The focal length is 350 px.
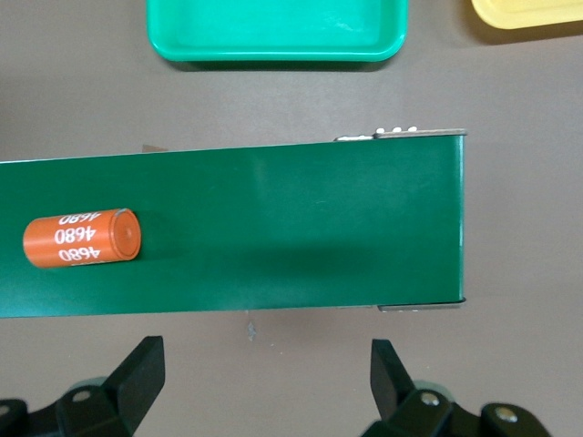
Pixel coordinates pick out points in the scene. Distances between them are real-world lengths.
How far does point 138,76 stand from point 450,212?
345 millimetres

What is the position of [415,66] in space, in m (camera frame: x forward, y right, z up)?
(0.360, 0.125, 0.158)

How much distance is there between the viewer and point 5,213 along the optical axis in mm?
327

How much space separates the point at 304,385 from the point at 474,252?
0.799 ft

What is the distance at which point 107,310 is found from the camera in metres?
0.332

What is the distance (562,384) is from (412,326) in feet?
0.597

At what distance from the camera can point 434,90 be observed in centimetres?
36.2

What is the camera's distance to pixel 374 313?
39.4 centimetres

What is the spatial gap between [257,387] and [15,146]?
38.9 cm

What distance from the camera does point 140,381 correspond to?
127mm

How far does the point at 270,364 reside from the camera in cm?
40.8

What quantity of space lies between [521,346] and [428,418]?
1.236ft

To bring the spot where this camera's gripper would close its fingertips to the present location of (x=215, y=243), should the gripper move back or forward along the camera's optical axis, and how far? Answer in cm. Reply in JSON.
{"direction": "forward", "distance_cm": 15.7}

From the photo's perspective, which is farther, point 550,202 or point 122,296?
point 550,202

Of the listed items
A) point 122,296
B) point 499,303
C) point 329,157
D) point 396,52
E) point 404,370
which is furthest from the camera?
point 499,303

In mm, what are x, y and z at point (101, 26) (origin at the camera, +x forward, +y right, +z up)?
(371, -204, 205)

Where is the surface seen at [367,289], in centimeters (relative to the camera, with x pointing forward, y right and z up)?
(31.9, 6.7, -6.3)

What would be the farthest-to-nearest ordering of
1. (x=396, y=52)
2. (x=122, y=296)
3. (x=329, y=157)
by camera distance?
1. (x=396, y=52)
2. (x=122, y=296)
3. (x=329, y=157)

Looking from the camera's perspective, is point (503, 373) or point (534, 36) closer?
point (534, 36)

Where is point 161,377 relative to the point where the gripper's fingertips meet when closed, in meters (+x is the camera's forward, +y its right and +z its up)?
(-0.014, -0.046, -0.008)

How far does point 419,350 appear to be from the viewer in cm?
39.7

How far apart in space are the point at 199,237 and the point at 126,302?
0.314 ft

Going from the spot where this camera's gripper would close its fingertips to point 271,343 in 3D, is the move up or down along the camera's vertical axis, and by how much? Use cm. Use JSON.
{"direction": "down", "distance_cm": 8.3}

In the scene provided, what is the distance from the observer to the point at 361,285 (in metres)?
0.319

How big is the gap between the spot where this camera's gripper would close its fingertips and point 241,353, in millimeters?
267

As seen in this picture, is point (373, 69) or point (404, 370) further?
point (373, 69)

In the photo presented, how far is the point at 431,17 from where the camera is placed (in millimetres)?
353
